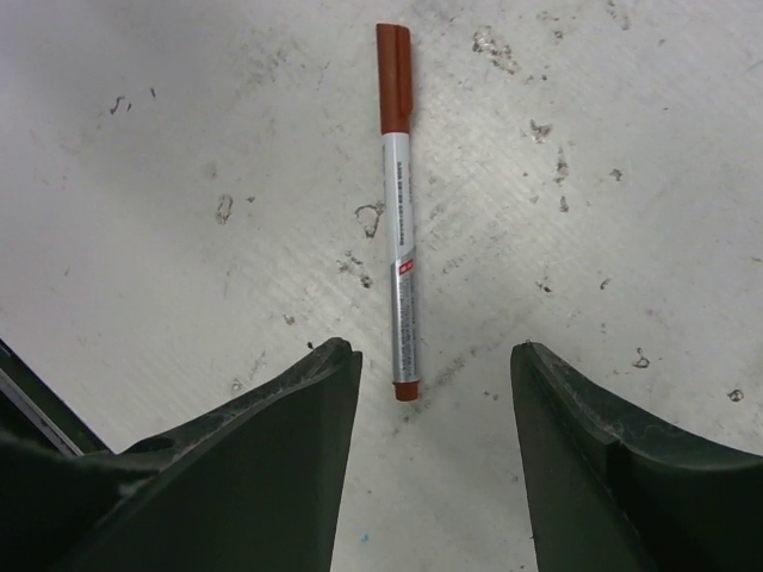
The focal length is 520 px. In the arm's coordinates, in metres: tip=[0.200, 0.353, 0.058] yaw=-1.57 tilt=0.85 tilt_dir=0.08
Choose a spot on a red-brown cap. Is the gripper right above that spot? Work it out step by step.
Red-brown cap: at (392, 35)
Spot straight below the gripper: (447, 328)
Gap right in the image ≈ -0.020 m
Gap up in the image ≈ 0.109 m
Image right, in the arm's axes = (cos(yaw), sin(yaw)) = (cos(-1.57), sin(-1.57)) = (0.001, -1.000)
Image up, in the arm's axes = (-sin(yaw), cos(yaw)) = (1.000, 0.001)
Move = gap right × image right + gap up × image up = -0.020 × (0.001, -1.000) + 0.109 × (1.000, 0.001) = (0.109, 0.020) m
New position = tip + move = (0.200, 0.353) + (0.109, 0.020) = (0.309, 0.373) m
Distance to move = √(0.109² + 0.020²) = 0.111 m
Lined up (within 0.02 m)? 0.111 ≥ 0.02, so no
